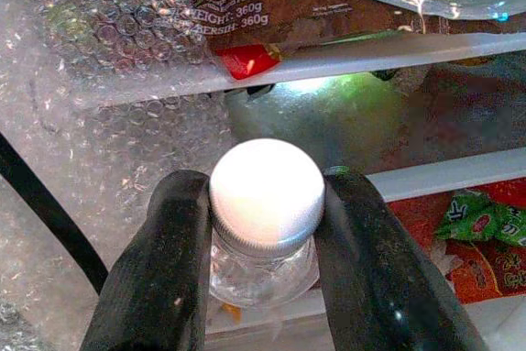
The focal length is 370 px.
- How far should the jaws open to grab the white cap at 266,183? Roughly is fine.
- approx. 26 millimetres
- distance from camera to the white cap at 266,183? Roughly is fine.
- approx. 88 millimetres
